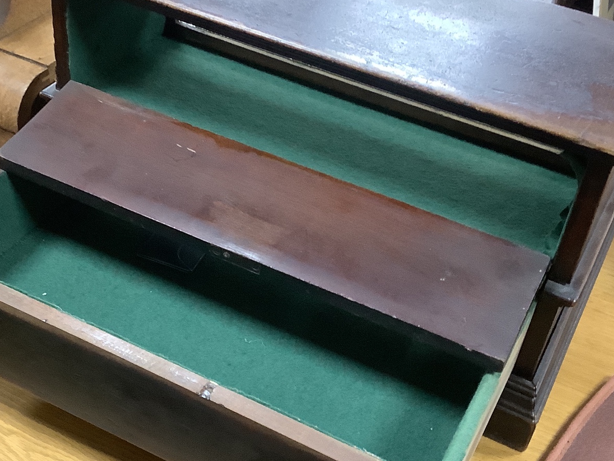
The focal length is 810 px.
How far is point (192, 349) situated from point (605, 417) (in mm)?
393

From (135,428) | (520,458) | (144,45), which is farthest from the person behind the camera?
(144,45)

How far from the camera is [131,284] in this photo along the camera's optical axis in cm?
76

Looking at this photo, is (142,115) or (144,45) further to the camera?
(144,45)

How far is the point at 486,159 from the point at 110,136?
37cm

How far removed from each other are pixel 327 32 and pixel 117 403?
0.34 meters

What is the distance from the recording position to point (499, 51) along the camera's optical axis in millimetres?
679

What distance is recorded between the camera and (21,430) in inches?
28.1

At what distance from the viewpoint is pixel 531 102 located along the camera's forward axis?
0.62 meters

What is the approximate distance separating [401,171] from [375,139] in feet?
0.18

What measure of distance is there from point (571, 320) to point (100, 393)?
1.59ft

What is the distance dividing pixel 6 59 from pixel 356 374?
60cm

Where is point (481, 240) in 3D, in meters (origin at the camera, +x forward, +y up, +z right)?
(0.67, -0.01, 0.14)

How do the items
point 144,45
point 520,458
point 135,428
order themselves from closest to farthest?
point 135,428
point 520,458
point 144,45

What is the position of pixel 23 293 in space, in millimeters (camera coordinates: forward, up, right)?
(597, -47, -212)

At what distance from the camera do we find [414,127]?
0.86 metres

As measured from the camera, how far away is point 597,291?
36.2 inches

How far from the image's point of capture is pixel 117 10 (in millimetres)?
833

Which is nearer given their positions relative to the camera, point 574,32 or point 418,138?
point 574,32

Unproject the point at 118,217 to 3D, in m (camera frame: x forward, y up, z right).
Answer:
(0.72, 0.01, -0.17)

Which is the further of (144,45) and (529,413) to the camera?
(144,45)

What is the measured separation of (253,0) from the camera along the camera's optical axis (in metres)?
0.70

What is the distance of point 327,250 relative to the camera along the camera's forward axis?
25.6 inches
